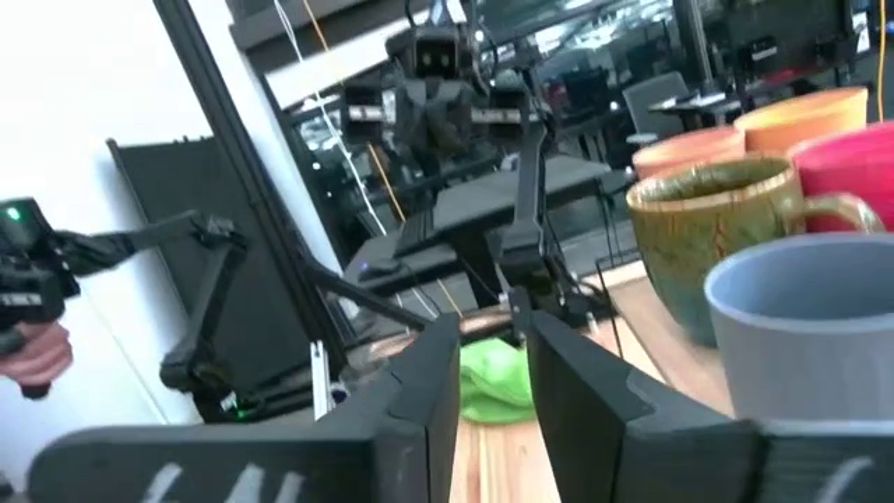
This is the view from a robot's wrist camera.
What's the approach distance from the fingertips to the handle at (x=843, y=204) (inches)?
Around 5.2 inches.
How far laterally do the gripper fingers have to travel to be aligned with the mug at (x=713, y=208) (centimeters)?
Right 13.9 centimeters.
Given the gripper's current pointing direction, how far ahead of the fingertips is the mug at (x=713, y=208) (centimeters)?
Around 16.0 centimeters.
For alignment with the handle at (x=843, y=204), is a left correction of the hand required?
No.
